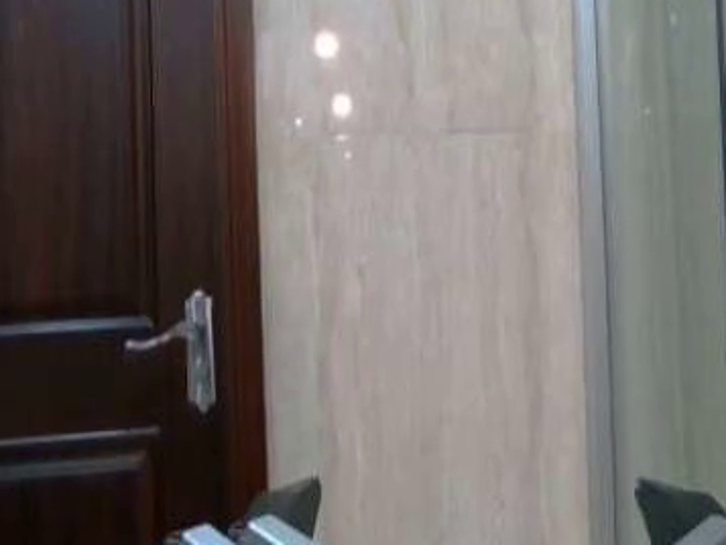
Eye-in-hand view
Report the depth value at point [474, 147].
Close to 1060mm.
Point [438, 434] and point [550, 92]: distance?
It's about 458mm.
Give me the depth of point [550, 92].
I'd estimate 1063mm.
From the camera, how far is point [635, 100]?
Looks like 1032mm.
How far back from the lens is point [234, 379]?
Point [234, 379] sits about 1028mm away.
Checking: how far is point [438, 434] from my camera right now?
Its depth is about 1041mm.
